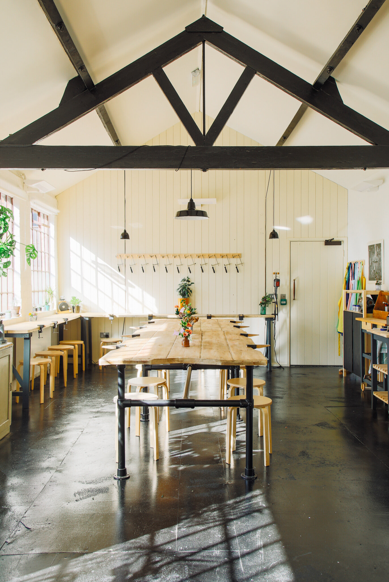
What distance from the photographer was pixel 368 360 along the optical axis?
602cm

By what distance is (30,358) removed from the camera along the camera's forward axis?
5.82m

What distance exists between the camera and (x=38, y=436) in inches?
161

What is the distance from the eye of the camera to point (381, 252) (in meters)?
6.03

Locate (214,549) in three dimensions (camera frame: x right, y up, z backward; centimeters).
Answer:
(12, -149, -236)

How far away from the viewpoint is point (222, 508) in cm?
280

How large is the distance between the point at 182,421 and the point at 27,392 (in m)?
1.94

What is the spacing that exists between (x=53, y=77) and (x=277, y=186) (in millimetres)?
4493

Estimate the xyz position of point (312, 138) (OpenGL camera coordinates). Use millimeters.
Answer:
(1812, 2325, -6273)

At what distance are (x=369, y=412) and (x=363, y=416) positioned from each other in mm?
195

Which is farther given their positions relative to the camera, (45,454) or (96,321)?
(96,321)

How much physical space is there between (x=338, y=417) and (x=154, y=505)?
2686 millimetres

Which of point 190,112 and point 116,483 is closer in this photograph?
point 116,483

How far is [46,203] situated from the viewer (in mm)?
7129

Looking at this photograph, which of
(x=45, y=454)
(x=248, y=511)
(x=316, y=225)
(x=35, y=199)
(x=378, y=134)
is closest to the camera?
(x=248, y=511)

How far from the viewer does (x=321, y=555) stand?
2.31m

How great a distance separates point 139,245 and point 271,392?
3.74m

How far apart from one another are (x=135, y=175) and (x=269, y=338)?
3963 mm

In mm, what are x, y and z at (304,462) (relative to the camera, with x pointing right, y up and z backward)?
(949, -1481, -3547)

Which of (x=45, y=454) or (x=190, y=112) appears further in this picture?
(x=190, y=112)

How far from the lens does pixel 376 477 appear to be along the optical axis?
3260 millimetres

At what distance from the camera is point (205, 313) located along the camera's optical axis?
784 cm

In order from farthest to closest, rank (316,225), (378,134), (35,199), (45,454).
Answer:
(316,225) > (35,199) > (378,134) > (45,454)
